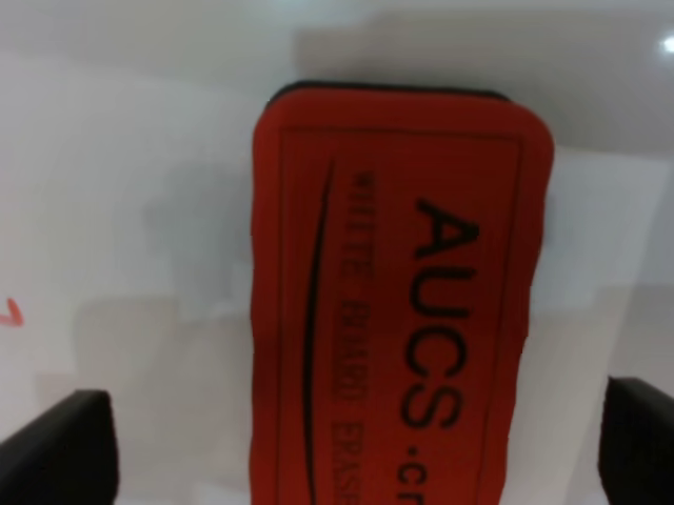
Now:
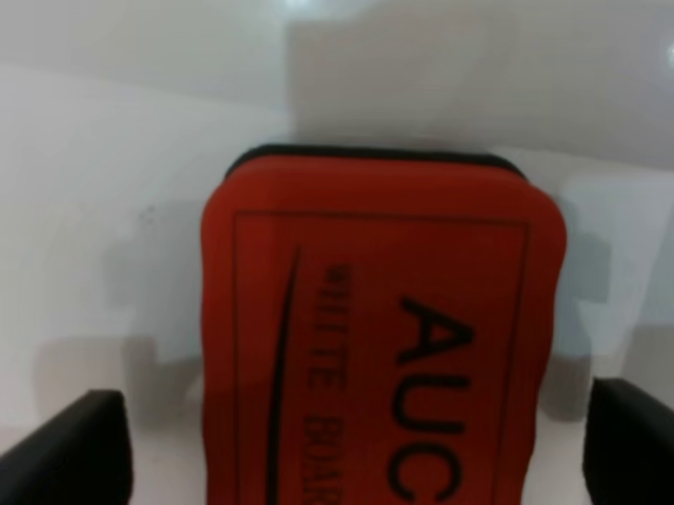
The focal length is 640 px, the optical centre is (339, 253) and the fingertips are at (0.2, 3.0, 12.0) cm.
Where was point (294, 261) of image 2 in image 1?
[329, 170]
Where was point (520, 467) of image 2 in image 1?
[517, 348]
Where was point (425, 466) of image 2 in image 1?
[437, 346]
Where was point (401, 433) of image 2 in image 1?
[418, 318]
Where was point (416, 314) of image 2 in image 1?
[430, 215]
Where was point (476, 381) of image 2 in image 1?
[480, 272]
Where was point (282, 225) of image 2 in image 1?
[319, 139]
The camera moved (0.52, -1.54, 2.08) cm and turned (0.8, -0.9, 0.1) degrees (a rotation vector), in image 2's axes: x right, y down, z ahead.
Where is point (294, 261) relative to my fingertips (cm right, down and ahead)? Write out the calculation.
In image 1: (329, 170)
Lens distortion: small
Without the rotation = (329, 170) rotated by (-0.8, 0.9, -0.1) degrees = (339, 179)
Parallax in y = 179 - 261 = -82 px
Pixels from centre = 179 - 253 = -74 px
Depth = (focal length * move down - pixels from centre * move ahead) / parallax = (640 * (-1.54) - (-74) * 2.08) / (-82) = (-985.6 - (-153.92)) / (-82) = -831.68 / (-82) = 10.1 cm
Right of the camera = (x - centre x) * depth / focal length = (294 - 339) * 10.1 / 640 = -0.7 cm
Down from the camera = (y - centre y) * depth / focal length = (261 - 253) * 10.1 / 640 = 0.1 cm
Offset = (right, down, depth) - fingertips = (-0.7, 0.1, 10.1) - (0.2, 3.0, 12.0) = (-0.9, -2.9, -1.9) cm
Between the fingers? no
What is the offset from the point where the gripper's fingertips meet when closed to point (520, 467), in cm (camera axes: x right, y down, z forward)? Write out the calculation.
In image 1: (517, 348)
Lens distortion: small
Without the rotation = (517, 348) rotated by (-0.8, 0.9, -0.1) degrees = (528, 357)
Parallax in y = 357 - 467 = -110 px
Pixels from centre = 357 - 253 = 104 px
Depth = (focal length * move down - pixels from centre * move ahead) / parallax = (640 * (-1.54) - 104 * 2.08) / (-110) = (-985.6 - 216.32) / (-110) = -1201.92 / (-110) = 10.9 cm
Right of the camera = (x - centre x) * depth / focal length = (520 - 339) * 10.9 / 640 = 3.1 cm
Down from the camera = (y - centre y) * depth / focal length = (467 - 253) * 10.9 / 640 = 3.6 cm
Offset = (right, down, depth) - fingertips = (3.1, 3.6, 10.9) - (0.2, 3.0, 12.0) = (2.9, 0.6, -1.1) cm
Between the fingers? maybe
